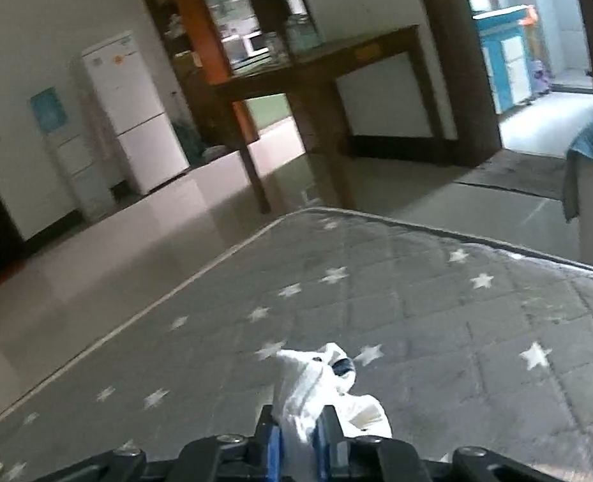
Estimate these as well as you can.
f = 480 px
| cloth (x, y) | x=315, y=384 |
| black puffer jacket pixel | Not found |
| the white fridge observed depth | 3.87 metres |
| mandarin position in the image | Not in frame |
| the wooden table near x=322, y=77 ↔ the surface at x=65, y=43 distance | 3.13 metres |
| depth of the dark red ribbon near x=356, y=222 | Dark red ribbon not found |
